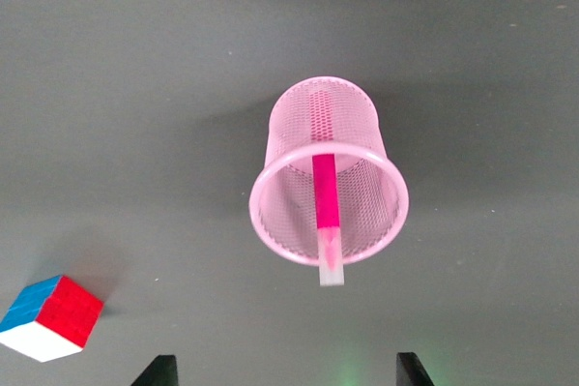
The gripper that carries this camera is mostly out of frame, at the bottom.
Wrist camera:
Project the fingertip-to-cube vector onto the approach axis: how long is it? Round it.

20 centimeters

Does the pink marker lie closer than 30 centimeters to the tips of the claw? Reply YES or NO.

YES

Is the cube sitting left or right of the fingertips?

Left

